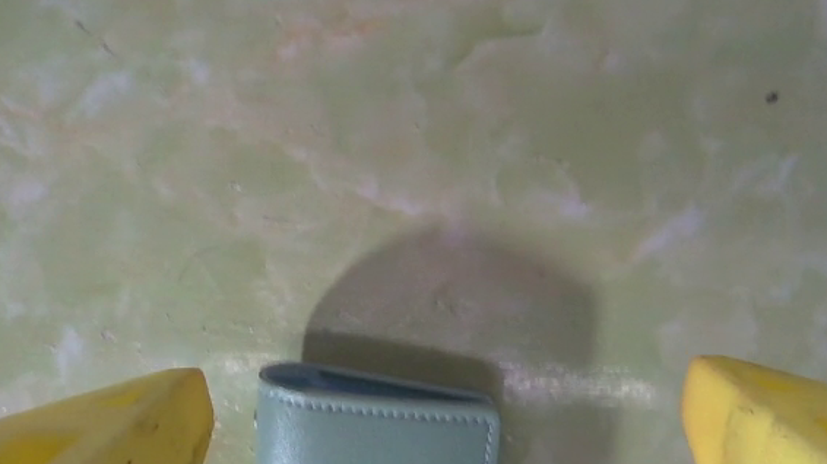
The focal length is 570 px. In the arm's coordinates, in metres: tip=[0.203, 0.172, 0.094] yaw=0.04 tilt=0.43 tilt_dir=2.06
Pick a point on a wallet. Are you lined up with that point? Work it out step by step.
Wallet: at (351, 444)
Where the gripper would land: (496, 273)
Offset right in the image ≈ -0.040 m
Offset up in the image ≈ -0.045 m
Image right, in the arm's axes = (cos(yaw), sin(yaw)) = (cos(0.04), sin(0.04)) = (0.999, 0.040)
Image up, in the arm's axes = (-sin(yaw), cos(yaw)) = (-0.040, 0.999)
Move = offset right * image right + offset up * image up = -0.040 * (0.999, 0.040) + (-0.045) * (-0.040, 0.999) = (-0.038, -0.047) m
New position = tip + move = (0.203, 0.172) + (-0.038, -0.047) = (0.165, 0.125) m
Length of the move = sqrt((-0.038)^2 + (-0.047)^2) = 0.060 m
Lined up (within 0.02 m)? 0.060 >= 0.02, so no
